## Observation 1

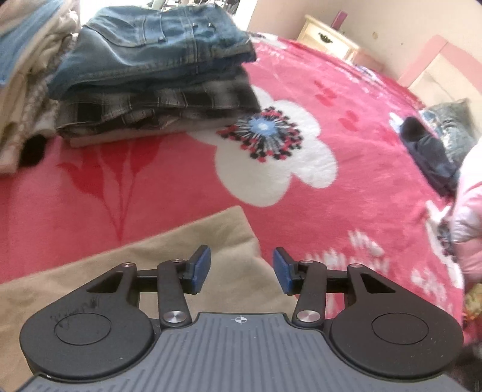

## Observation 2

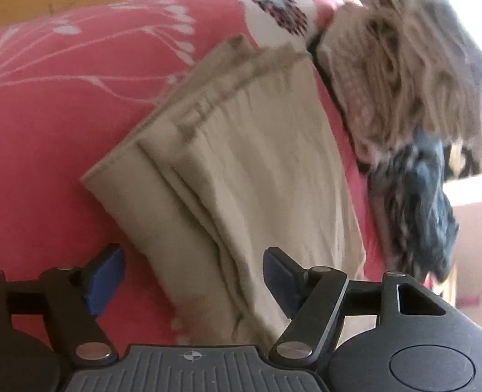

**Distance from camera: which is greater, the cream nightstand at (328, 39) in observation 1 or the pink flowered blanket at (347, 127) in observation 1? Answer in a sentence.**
For the cream nightstand at (328, 39) in observation 1 versus the pink flowered blanket at (347, 127) in observation 1, the deeper object is the cream nightstand.

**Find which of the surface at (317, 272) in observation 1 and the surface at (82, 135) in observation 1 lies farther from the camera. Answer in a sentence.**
Between the surface at (317, 272) in observation 1 and the surface at (82, 135) in observation 1, the greater distance from the camera belongs to the surface at (82, 135) in observation 1.

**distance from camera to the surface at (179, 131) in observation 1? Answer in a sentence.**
Measured from the camera, the surface at (179, 131) in observation 1 is 253 mm away.

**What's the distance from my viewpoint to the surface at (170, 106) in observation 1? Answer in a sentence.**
In camera coordinates, the surface at (170, 106) in observation 1 has a depth of 217 mm.

